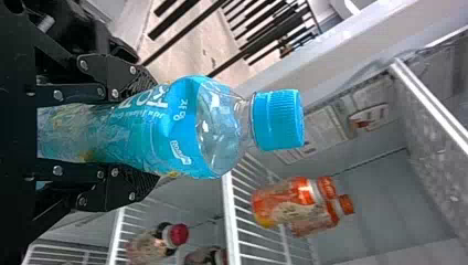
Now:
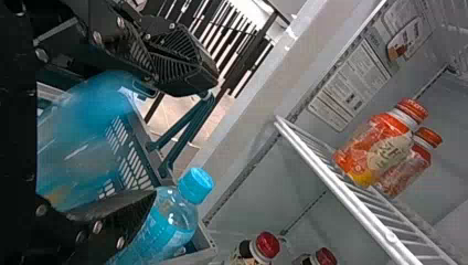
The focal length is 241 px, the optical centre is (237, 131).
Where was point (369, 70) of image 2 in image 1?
[328, 128]
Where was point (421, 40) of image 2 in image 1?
[386, 121]
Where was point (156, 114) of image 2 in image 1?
[161, 59]
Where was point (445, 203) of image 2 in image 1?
[342, 254]
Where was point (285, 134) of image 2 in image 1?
hidden
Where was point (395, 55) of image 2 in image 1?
[356, 126]
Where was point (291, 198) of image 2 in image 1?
hidden
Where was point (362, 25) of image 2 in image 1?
[329, 95]
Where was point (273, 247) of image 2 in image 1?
[181, 238]
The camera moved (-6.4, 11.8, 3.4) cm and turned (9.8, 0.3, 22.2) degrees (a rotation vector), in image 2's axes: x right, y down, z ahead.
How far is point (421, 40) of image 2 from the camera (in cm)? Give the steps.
Match in image 1: (386, 121)
Lens distortion: small
With the camera's turn undone = (386, 121) rotated by (-9.8, -0.3, -22.2) degrees = (376, 107)
Shift in y = 107 − 40 = 67 px
Pixels from centre = 107 − 131 = -24 px
Depth = (focal length × move down − pixels from centre × move ahead) / shift = (241 × 11.8 − (-24) × 3.4) / 67 = (2843.8 − (-81.6)) / 67 = 2925.4 / 67 = 43.7 cm
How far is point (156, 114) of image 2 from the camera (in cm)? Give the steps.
Match in image 1: (161, 59)
Lens distortion: small
With the camera's turn undone = (161, 59) rotated by (-9.8, -0.3, -22.2) degrees = (148, 134)
Shift in y = 134 − 114 = 20 px
Pixels from centre = 134 − 131 = 3 px
Depth = (focal length × move down − pixels from centre × move ahead) / shift = (241 × 11.8 − 3 × 3.4) / 20 = (2843.8 − 10.2) / 20 = 2833.6 / 20 = 141.7 cm
